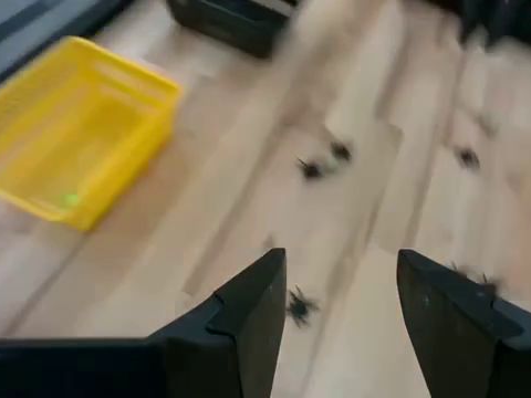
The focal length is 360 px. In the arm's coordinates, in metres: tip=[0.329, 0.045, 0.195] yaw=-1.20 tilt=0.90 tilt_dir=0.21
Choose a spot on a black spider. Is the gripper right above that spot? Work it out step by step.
Black spider: at (301, 305)
Going straight down, the gripper lands at: (274, 356)
Error right in the picture: about 0.021 m
Error up in the picture: about 0.040 m
Picture right, in the arm's axes = (cos(yaw), sin(yaw)) = (cos(-1.20), sin(-1.20)) = (0.362, -0.932)
Picture up, in the arm's axes = (-sin(yaw), cos(yaw)) = (0.932, 0.362)
Move = error right * picture right + error up * picture up = 0.021 * (0.362, -0.932) + 0.040 * (0.932, 0.362) = (0.045, -0.005) m
Goal = tip + move = (0.329, 0.045) + (0.045, -0.005) = (0.374, 0.040) m
Distance to move = sqrt(0.045^2 + (-0.005)^2) = 0.045 m
Lined up (within 0.02 m)? 0.045 >= 0.02, so no
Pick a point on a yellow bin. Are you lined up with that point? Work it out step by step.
Yellow bin: at (58, 138)
Going straight down, the gripper lands at: (274, 356)
Error right in the picture: about -0.209 m
Error up in the picture: about 0.177 m
Picture right, in the arm's axes = (cos(yaw), sin(yaw)) = (cos(-1.20), sin(-1.20)) = (0.362, -0.932)
Picture up, in the arm's axes = (-sin(yaw), cos(yaw)) = (0.932, 0.362)
Move = error right * picture right + error up * picture up = -0.209 * (0.362, -0.932) + 0.177 * (0.932, 0.362) = (0.089, 0.259) m
Goal = tip + move = (0.329, 0.045) + (0.089, 0.259) = (0.418, 0.304) m
Distance to move = sqrt(0.089^2 + 0.259^2) = 0.274 m
Lined up (within 0.02 m)? 0.274 >= 0.02, so no
